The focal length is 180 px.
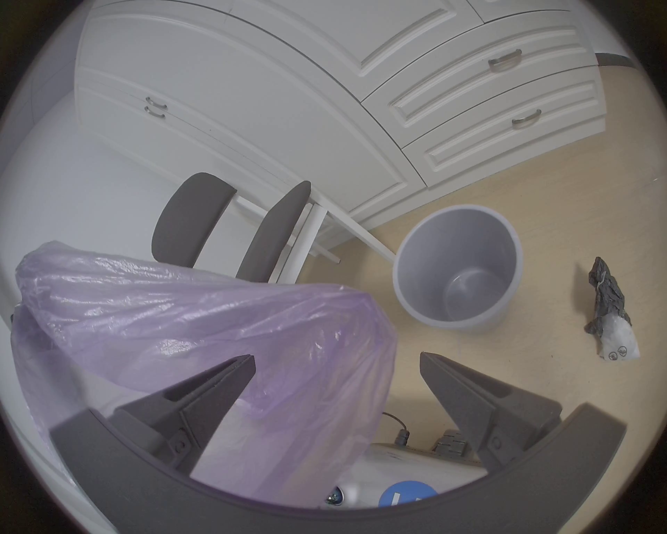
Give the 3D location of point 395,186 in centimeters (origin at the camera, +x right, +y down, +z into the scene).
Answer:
(22.4, -29.4, 60.3)

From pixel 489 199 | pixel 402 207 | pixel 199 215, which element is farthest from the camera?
pixel 402 207

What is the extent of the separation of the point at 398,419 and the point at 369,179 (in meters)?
0.763

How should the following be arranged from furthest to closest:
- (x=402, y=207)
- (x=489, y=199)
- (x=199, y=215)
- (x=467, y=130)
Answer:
(x=402, y=207) → (x=199, y=215) → (x=489, y=199) → (x=467, y=130)

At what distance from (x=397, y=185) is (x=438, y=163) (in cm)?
16.2

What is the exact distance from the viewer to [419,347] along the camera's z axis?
459mm

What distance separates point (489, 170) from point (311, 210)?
0.611m

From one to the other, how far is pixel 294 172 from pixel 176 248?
0.513 m

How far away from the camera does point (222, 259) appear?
3.090 feet

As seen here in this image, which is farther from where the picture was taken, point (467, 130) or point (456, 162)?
point (456, 162)

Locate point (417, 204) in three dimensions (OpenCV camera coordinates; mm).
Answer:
(335, -251, 659)

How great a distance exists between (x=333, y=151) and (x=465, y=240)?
0.462 meters

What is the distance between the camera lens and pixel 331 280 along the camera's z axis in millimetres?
929

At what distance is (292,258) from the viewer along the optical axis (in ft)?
1.322

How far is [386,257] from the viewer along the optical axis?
614 millimetres

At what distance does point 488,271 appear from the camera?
37.3 centimetres

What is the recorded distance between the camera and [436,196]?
0.602 metres

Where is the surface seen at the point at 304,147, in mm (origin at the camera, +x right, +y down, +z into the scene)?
(-93, -388, 515)

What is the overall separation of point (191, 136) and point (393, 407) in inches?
44.73

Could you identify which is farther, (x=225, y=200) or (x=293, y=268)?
(x=225, y=200)

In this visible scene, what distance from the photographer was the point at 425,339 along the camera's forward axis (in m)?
0.456

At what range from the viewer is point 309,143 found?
0.499m

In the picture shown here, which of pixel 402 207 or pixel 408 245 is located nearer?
pixel 408 245
